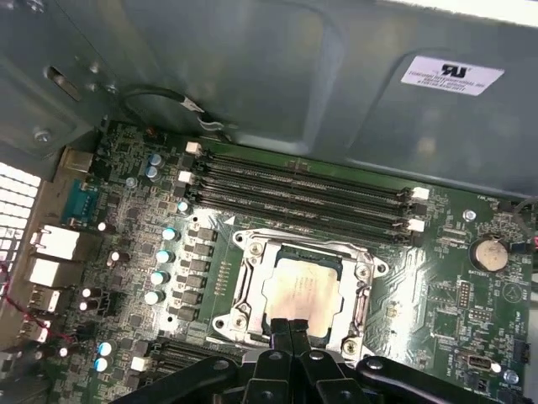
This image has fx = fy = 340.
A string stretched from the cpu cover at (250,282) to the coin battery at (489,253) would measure 15 cm.
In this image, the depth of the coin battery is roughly 21 cm.
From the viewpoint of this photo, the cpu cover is 21 cm away.
